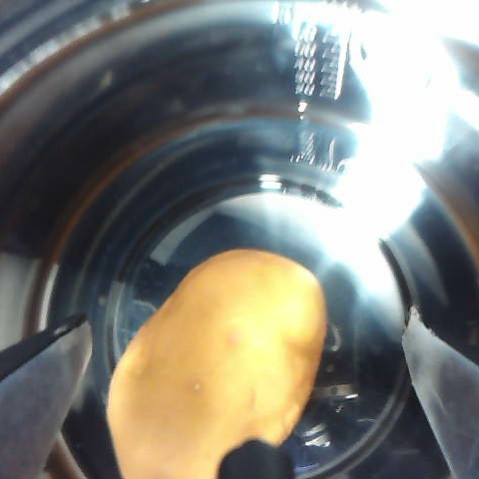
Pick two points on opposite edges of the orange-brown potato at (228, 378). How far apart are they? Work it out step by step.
True size ≈ 5.5 cm
Opposite edges: (136, 336), (300, 412)
Size in pixels = √((300 - 136)² + (412 - 336)²) = 181 px
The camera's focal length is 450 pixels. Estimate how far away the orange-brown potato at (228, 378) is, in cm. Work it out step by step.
Depth = focal length × true size / size in pixels = 450 × 5.5 / 181 = 13.7 cm
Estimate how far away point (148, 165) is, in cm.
20.2
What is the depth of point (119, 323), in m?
0.214
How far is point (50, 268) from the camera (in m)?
0.191
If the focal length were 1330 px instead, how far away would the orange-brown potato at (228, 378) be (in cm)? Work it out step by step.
Depth = focal length × true size / size in pixels = 1330 × 5.5 / 181 = 40.4 cm
